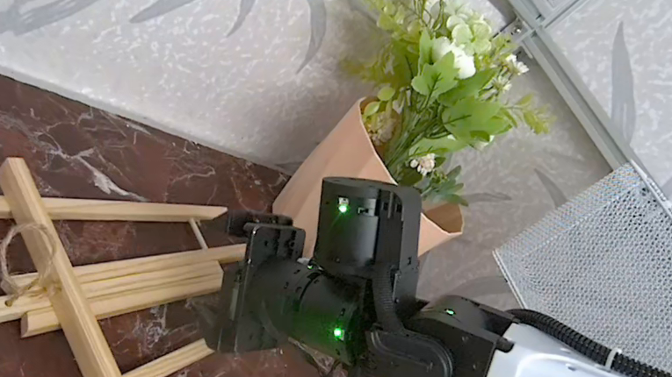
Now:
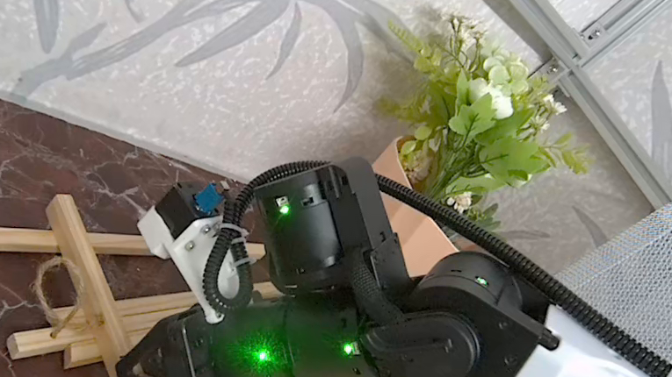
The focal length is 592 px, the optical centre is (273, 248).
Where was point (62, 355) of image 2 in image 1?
[19, 324]
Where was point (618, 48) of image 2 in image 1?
[581, 9]
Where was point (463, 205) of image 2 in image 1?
[426, 167]
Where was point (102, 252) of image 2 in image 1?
[57, 218]
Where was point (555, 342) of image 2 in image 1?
moved
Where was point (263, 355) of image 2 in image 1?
moved
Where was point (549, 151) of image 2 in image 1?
[511, 111]
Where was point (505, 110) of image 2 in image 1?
[468, 70]
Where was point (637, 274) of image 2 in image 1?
[594, 235]
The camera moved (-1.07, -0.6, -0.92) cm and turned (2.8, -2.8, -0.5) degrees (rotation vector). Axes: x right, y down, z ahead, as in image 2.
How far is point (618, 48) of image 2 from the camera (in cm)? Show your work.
Match in image 1: (581, 9)
Lens distortion: small, but non-square pixels can throw off triangulation
Estimated depth ≈ 80.6 cm
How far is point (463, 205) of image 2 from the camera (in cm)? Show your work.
Match in image 1: (426, 167)
Lens distortion: small
Without the rotation = (426, 167) rotated by (-2.8, 2.8, 0.5) degrees = (457, 197)
Disparity in y = 197 - 205 = -8 px, too small to triangulate
Estimated depth ≈ 75.6 cm
